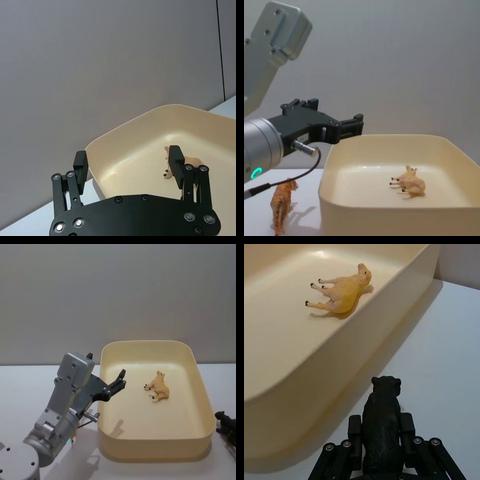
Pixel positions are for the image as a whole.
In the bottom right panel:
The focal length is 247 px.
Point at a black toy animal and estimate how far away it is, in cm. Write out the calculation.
Pixel: (382, 406)
Edges: (362, 425), (400, 424)
Span in pixels = sqrt((400 - 362)^2 + (425 - 424)^2) = 38 px
Physical span ≈ 2.4 cm
Depth = focal length * physical span / span in pixels = 247 * 2.4 / 38 = 15.6 cm
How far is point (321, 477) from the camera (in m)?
0.127
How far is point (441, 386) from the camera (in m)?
0.235
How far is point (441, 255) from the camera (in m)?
0.347
